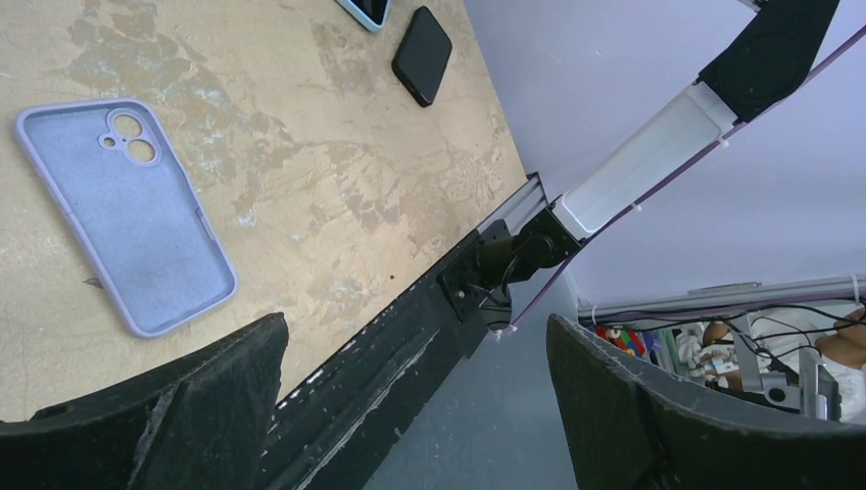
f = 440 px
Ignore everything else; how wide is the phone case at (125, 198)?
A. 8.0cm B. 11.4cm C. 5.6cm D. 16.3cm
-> A
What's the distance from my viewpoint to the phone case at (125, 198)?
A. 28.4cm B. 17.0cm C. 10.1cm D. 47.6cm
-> A
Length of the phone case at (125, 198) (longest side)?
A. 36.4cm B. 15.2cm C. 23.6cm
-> B
